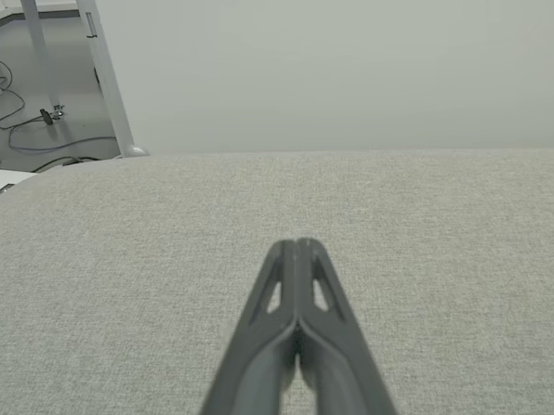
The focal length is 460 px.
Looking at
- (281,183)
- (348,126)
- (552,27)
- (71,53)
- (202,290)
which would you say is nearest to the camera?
(202,290)

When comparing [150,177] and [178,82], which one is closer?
[150,177]

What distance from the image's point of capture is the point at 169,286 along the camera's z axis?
30.8cm

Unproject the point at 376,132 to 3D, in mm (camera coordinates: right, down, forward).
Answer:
(153, -115, 692)

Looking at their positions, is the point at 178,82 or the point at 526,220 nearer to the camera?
the point at 526,220

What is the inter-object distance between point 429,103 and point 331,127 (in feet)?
0.479

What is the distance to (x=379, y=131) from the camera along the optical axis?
692mm

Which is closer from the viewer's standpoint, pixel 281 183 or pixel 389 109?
pixel 281 183

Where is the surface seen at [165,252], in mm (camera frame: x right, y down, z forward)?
(-83, 33, 339)

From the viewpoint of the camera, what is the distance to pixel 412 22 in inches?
23.44

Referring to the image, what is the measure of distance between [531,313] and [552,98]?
0.478 meters

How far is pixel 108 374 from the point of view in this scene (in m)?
0.255

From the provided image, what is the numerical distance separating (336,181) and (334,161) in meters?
0.049

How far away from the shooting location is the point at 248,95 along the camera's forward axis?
2.262 feet

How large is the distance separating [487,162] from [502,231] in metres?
0.121

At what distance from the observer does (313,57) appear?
0.640 meters

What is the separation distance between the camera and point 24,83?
1.914 m

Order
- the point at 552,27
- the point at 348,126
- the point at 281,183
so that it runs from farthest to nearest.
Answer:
the point at 348,126
the point at 552,27
the point at 281,183

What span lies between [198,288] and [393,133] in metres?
0.479

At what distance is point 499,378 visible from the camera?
232 millimetres

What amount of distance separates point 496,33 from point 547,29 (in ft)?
0.199

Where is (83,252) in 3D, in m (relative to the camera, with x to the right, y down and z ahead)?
(-0.150, 0.035, 0.350)

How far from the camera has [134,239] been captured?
35.6cm
